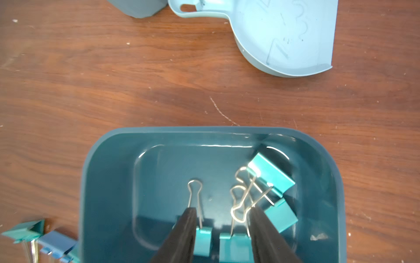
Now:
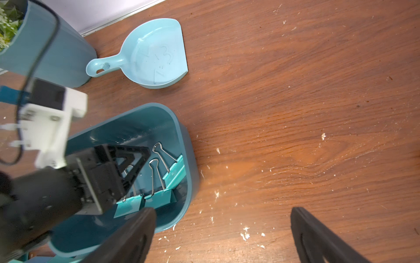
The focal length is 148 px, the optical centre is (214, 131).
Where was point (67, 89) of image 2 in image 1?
moved
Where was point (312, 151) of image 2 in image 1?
out of view
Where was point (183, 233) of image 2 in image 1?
out of view
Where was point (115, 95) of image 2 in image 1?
[196, 56]
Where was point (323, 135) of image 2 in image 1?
out of view
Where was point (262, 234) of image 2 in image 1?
out of view
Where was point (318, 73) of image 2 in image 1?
out of view
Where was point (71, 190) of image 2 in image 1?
moved
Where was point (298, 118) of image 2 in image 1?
out of view
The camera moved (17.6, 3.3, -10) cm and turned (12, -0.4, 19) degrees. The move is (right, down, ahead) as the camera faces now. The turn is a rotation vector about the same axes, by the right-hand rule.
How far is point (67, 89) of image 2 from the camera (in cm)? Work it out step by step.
In image 1: it moved, so can't triangulate
Estimated depth ~ 17.6 cm
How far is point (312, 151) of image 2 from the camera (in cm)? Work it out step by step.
In image 1: out of view, so can't triangulate
Estimated depth ~ 23.2 cm
